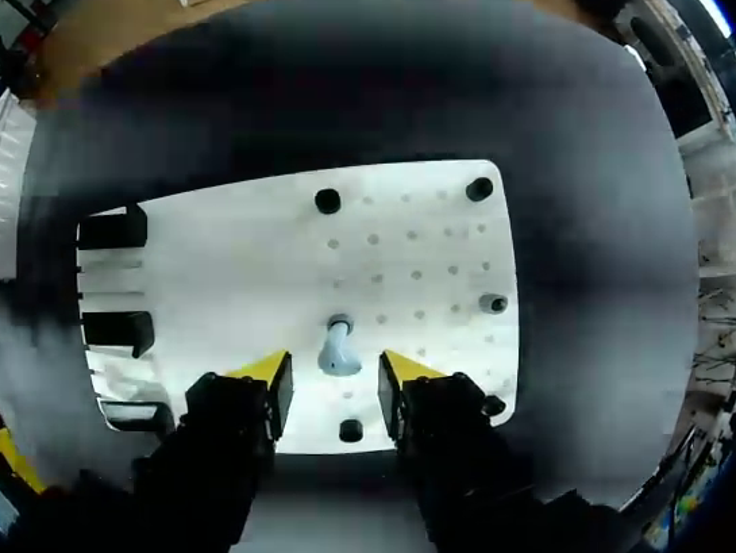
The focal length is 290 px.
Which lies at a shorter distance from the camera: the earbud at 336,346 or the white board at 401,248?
earbud
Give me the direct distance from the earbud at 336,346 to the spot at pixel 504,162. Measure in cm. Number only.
14.4
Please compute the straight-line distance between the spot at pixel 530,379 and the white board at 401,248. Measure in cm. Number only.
12.1
